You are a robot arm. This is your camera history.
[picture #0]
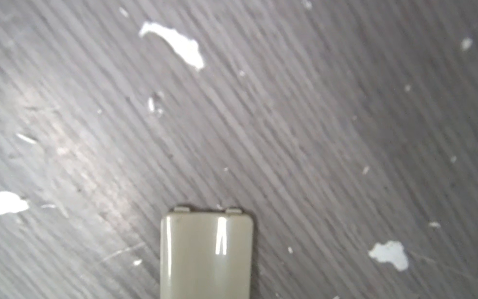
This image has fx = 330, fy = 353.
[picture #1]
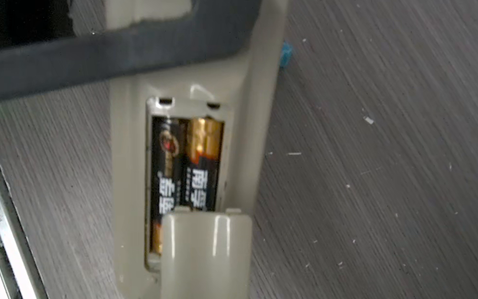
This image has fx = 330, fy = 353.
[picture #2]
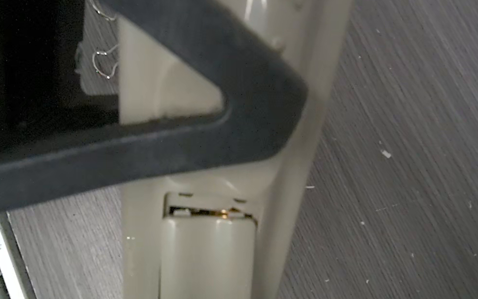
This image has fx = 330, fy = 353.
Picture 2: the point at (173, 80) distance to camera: 68 millimeters
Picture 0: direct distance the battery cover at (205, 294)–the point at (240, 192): 27 millimeters
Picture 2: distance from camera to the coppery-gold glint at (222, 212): 78 millimeters
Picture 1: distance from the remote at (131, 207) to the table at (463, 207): 233 millimeters
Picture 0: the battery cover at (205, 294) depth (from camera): 80 millimeters
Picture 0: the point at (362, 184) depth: 87 millimeters
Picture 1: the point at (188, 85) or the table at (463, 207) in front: the point at (188, 85)
